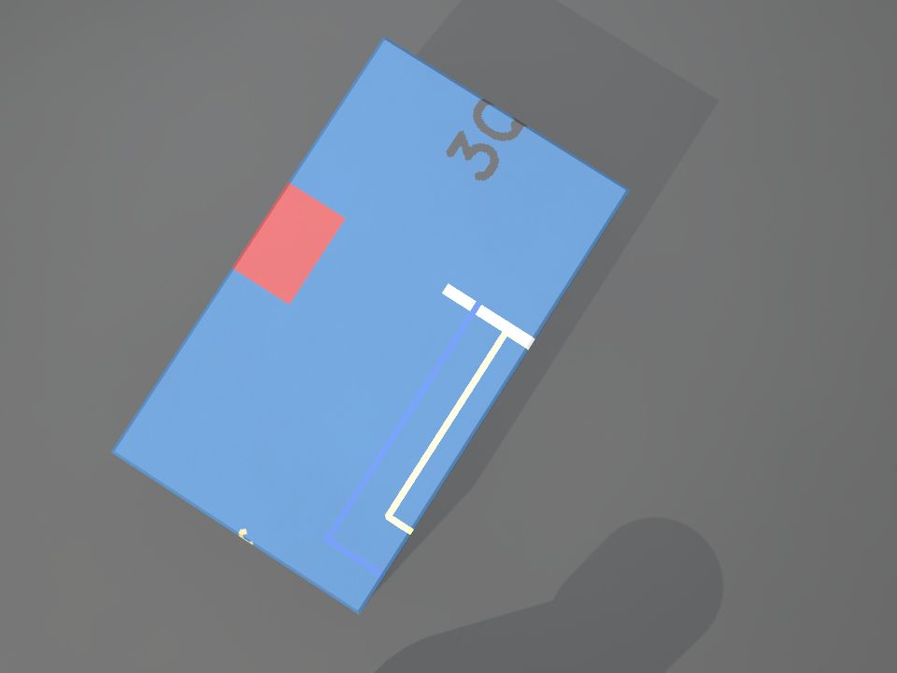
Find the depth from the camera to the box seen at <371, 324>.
13 in.
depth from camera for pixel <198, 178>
15 in.
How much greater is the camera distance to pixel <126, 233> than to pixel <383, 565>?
2 in.
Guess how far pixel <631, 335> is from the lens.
14 in.
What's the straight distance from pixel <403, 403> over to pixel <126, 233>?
4 in.
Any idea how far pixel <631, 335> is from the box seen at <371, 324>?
3 in.
